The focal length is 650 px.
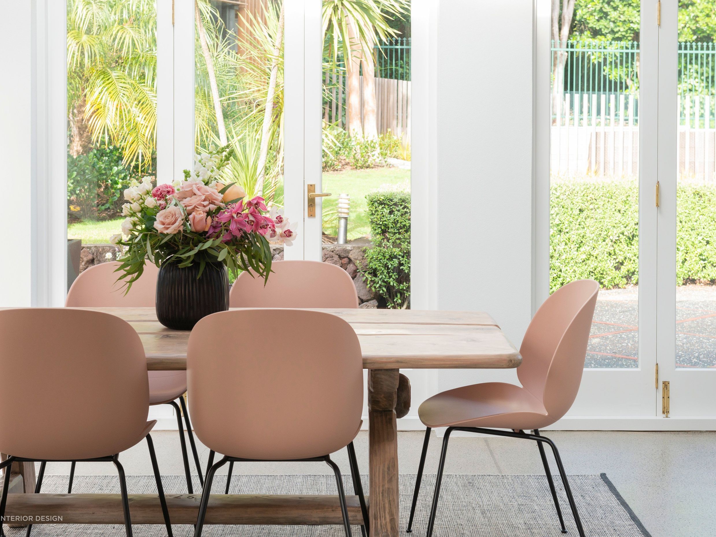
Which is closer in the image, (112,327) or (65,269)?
(112,327)

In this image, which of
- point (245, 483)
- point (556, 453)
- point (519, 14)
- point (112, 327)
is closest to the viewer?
point (112, 327)

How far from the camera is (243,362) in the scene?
1.57m

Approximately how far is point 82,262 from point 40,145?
670 millimetres

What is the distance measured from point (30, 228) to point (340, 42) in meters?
1.93

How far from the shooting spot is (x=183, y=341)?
187cm

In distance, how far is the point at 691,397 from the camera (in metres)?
3.51

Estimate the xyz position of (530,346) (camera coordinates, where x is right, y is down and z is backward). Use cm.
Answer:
(63, 29, -242)

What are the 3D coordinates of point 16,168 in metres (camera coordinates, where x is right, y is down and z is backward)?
(-1.80, -0.52, -3.39)

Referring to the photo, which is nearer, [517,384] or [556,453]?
[556,453]

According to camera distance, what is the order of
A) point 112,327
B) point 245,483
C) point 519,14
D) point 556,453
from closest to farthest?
1. point 112,327
2. point 556,453
3. point 245,483
4. point 519,14

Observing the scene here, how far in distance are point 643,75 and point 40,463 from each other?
3469mm

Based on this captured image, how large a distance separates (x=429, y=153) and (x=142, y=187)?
197 centimetres

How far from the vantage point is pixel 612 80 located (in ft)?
11.5

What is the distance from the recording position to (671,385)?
3.51 metres

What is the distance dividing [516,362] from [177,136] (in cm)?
256

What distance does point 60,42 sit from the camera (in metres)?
3.55

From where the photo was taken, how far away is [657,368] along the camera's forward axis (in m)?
3.50

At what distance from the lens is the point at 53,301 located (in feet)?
11.8

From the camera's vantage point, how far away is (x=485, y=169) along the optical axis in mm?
3412

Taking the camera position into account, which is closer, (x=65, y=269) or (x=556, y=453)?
(x=556, y=453)

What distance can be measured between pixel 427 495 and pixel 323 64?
7.45 ft

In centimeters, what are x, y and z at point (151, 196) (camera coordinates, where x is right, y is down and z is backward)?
(-62, -22, -196)
